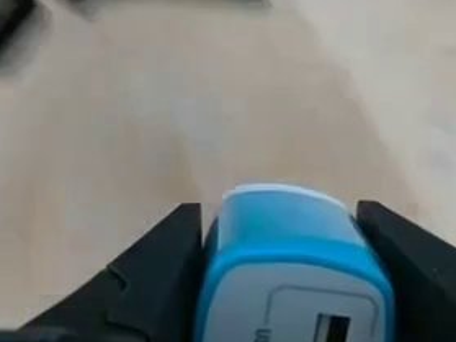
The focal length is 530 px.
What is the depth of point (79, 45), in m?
0.319
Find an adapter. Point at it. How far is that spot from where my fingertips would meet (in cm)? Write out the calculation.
Where the fingertips would meet: pixel (276, 224), depth ≈ 10.9 cm
Adapter: pixel (296, 308), depth ≈ 7.5 cm
Ahead = object depth - fingertip depth = 7.5 - 10.9 = -3.4 cm
Right of the fingertips ≈ 0.0 cm
Down from the fingertips ≈ 0.6 cm
Distance = sqrt(ahead^2 + right^2 + down^2) = sqrt((-3.4)^2 + 0.0^2 + 0.6^2) = 3.5 cm
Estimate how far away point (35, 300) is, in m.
0.189
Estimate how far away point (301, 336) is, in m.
0.076
